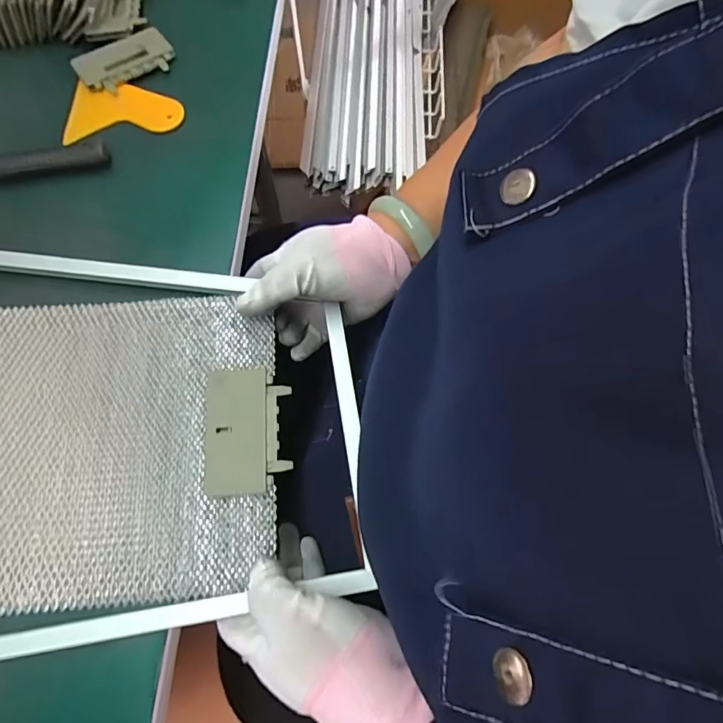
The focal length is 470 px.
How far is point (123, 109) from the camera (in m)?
0.416
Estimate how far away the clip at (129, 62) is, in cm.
43.2
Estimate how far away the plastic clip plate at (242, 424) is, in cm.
31.8
